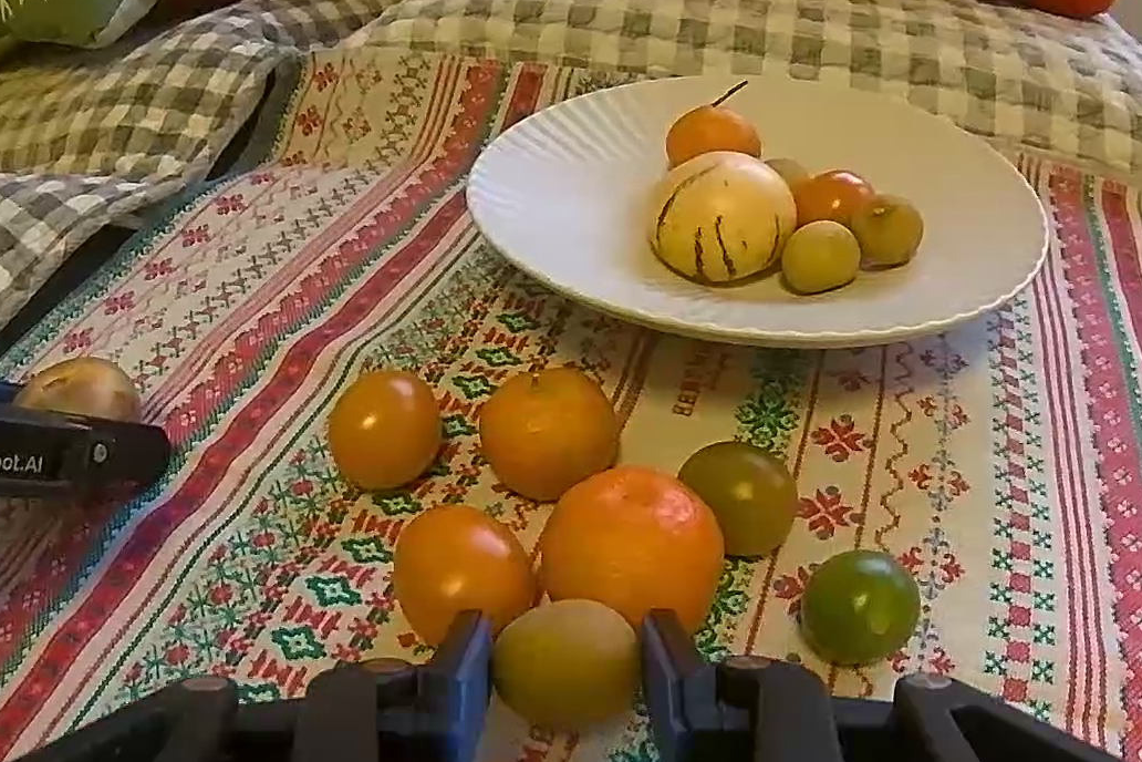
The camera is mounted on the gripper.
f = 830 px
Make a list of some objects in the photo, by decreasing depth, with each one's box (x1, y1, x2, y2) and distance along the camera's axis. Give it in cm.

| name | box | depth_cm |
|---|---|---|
| white plate | [467, 76, 1049, 348] | 31.2 |
| orange tomato | [665, 103, 761, 168] | 31.0 |
| orange tomato | [793, 171, 874, 227] | 28.8 |
| orange tomato | [328, 371, 443, 491] | 22.7 |
| orange tomato | [479, 367, 620, 502] | 21.9 |
| green tomato | [679, 441, 798, 557] | 20.2 |
| orange tomato | [393, 504, 538, 647] | 18.7 |
| orange tomato | [539, 466, 724, 632] | 17.8 |
| green tomato | [800, 550, 922, 666] | 17.3 |

